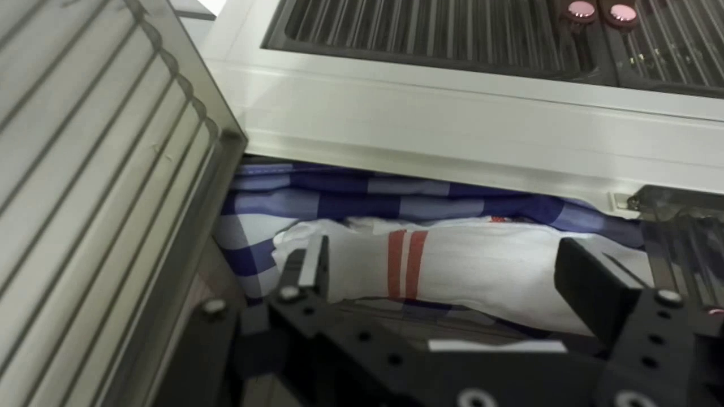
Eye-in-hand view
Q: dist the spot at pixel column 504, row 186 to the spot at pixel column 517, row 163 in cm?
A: ~1.4 cm
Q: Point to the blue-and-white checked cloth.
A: column 362, row 206
